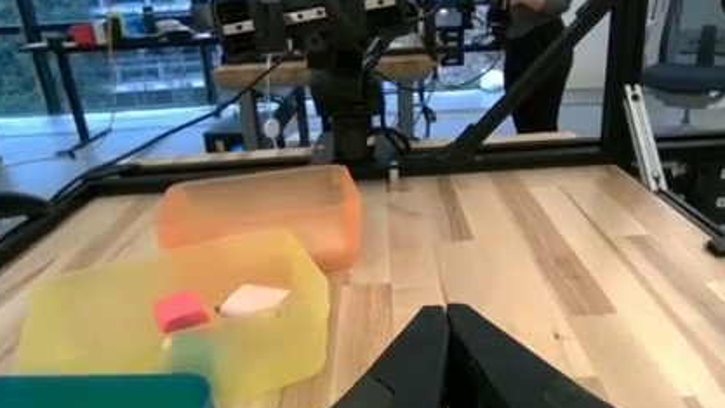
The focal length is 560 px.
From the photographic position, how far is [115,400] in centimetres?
30.2

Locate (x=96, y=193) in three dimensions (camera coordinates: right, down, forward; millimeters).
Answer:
(-370, -14, 809)

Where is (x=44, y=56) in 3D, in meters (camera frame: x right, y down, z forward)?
(-2.420, -1.122, 4.490)

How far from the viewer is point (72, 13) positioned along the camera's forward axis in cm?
436.6

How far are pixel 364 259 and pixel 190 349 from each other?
0.238 meters

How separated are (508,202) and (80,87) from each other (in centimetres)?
461.9

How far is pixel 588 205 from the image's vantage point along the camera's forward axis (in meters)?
0.650

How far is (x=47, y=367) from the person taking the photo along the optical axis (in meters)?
0.360

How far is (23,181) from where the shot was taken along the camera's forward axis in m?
3.634

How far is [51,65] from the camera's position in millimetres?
4524

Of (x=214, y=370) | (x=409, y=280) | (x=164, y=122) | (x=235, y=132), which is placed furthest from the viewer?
(x=164, y=122)

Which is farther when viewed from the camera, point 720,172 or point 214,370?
point 720,172

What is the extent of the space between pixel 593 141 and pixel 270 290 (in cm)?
59.4

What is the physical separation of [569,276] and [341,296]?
20.6 centimetres

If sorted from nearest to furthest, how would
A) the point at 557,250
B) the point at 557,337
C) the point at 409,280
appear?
the point at 557,337, the point at 409,280, the point at 557,250

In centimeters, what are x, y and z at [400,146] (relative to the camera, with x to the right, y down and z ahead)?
(5.7, -8.4, 83.3)

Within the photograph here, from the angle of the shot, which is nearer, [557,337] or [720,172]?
[557,337]

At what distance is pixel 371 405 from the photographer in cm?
6.5

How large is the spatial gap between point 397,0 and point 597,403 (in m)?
0.560

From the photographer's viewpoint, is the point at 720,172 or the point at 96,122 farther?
the point at 96,122

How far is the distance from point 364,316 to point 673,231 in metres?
0.347

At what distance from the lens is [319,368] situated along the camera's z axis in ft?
1.295

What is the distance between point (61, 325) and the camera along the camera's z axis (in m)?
0.418
